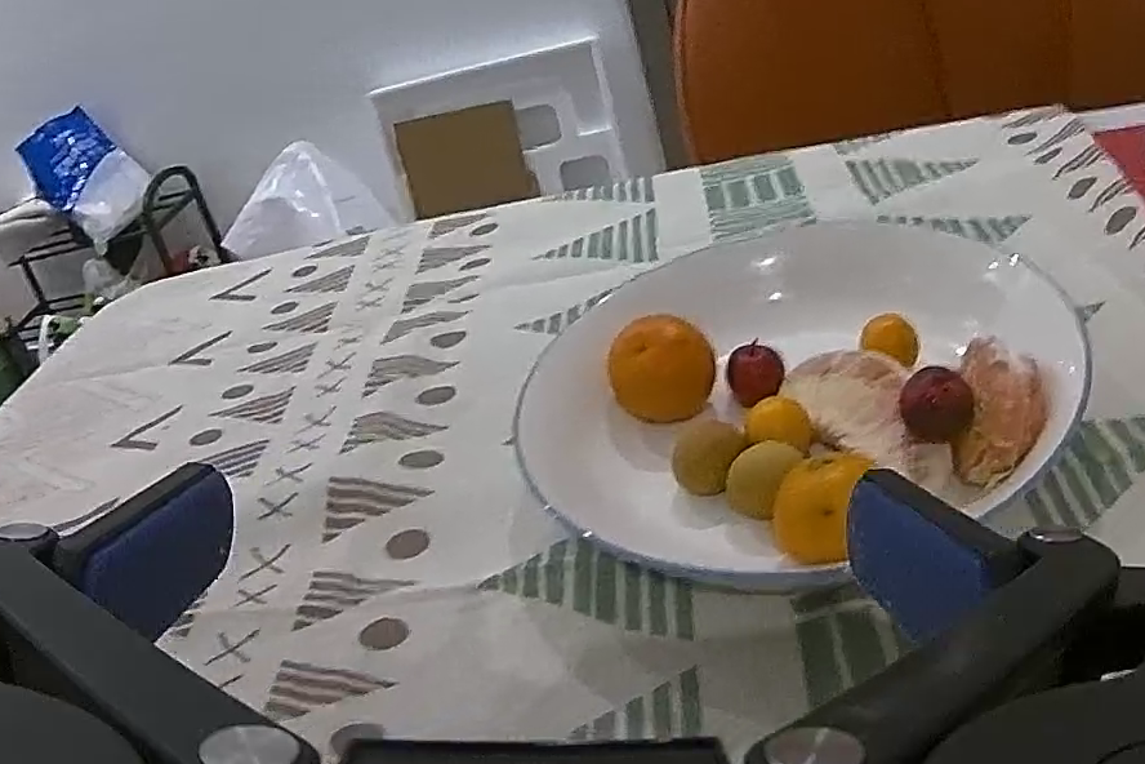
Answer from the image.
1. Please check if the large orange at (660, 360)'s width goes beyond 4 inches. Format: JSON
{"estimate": false}
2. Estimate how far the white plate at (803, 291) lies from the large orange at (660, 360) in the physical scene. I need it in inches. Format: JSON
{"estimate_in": 3.2}
